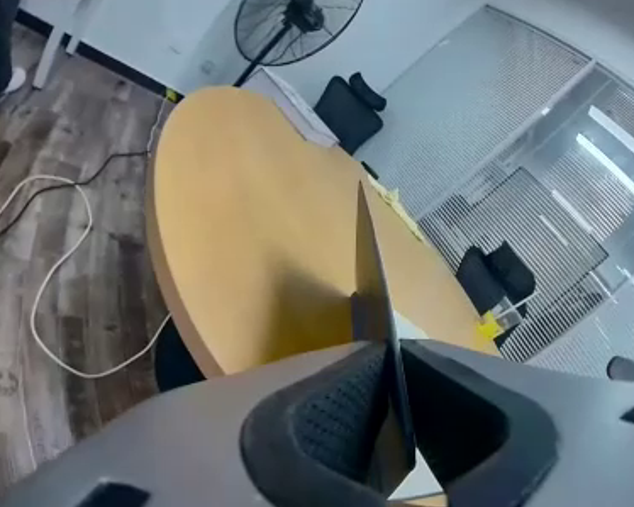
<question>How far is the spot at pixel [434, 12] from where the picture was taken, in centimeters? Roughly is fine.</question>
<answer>135</answer>
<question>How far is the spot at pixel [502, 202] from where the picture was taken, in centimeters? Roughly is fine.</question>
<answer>119</answer>
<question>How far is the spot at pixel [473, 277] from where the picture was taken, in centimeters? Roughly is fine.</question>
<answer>101</answer>
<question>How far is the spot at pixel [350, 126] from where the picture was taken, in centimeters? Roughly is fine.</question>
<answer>164</answer>
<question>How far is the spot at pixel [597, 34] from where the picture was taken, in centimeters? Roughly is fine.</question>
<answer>64</answer>
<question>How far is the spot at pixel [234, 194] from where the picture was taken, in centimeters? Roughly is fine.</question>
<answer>28</answer>
